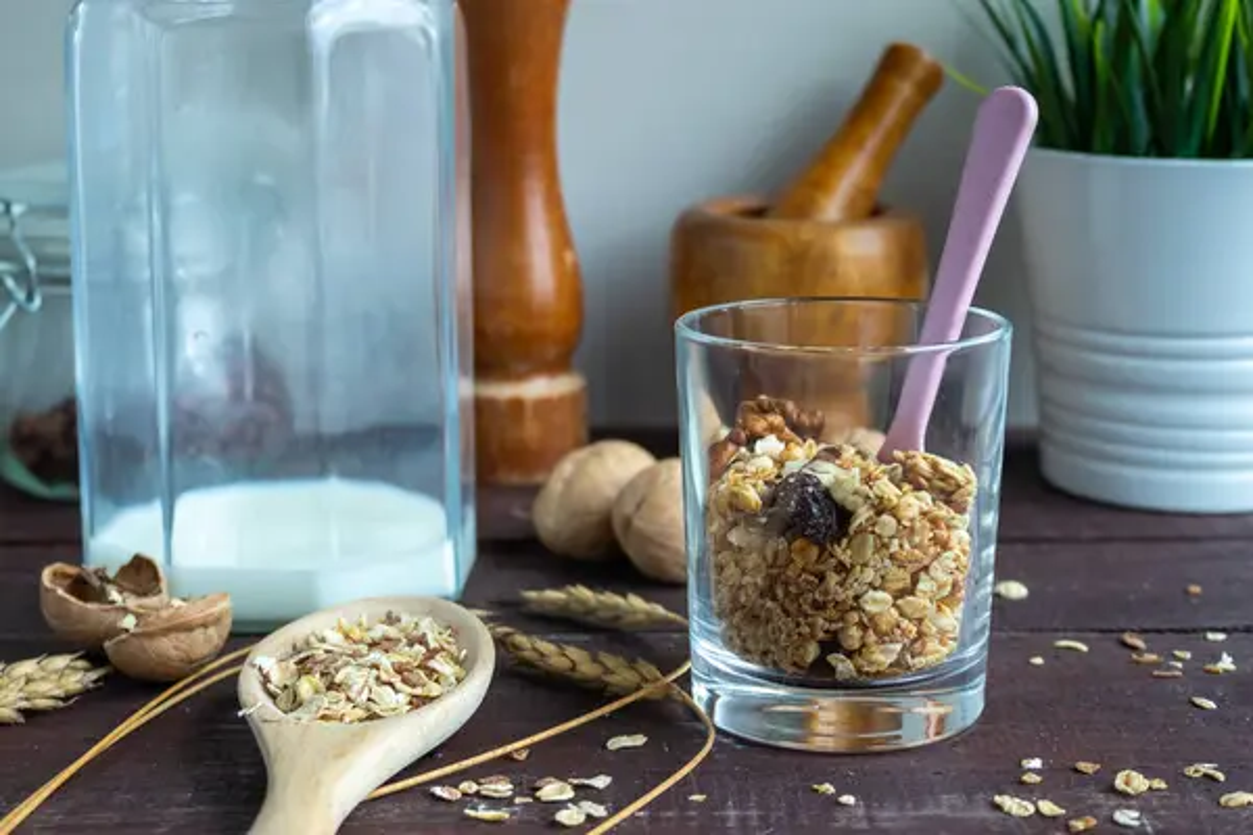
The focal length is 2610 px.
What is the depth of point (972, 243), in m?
0.604
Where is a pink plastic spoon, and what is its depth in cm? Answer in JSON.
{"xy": [963, 251], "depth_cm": 60.5}
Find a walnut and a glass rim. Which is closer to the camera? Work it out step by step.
Walnut: at (654, 522), depth ≈ 70.2 cm
Glass rim: at (863, 351), depth ≈ 58.5 cm
Comparison: 58.5 < 70.2
Closer: glass rim
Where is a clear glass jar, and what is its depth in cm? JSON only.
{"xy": [840, 520], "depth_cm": 58.4}
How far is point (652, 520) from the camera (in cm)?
70.2
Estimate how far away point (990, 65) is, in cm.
85.9
